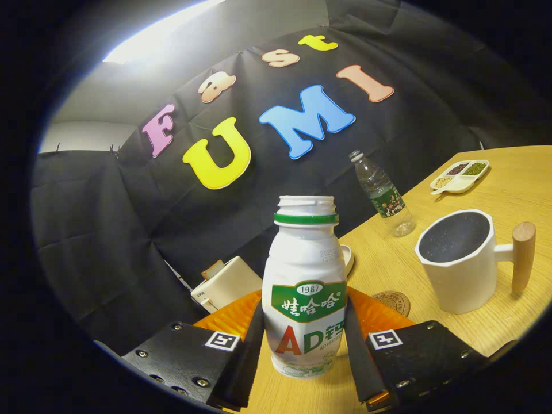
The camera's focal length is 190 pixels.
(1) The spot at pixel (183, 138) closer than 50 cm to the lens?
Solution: No
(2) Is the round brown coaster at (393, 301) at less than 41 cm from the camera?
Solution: Yes
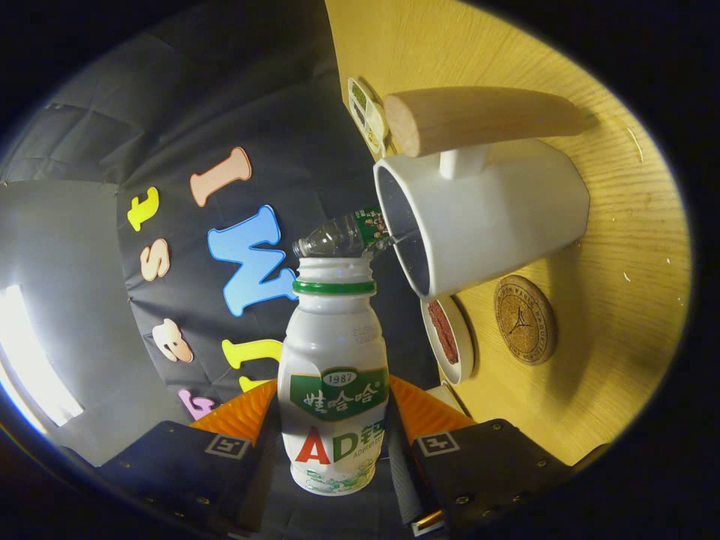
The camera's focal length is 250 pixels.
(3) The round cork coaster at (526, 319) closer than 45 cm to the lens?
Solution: Yes
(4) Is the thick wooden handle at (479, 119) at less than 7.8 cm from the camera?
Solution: Yes
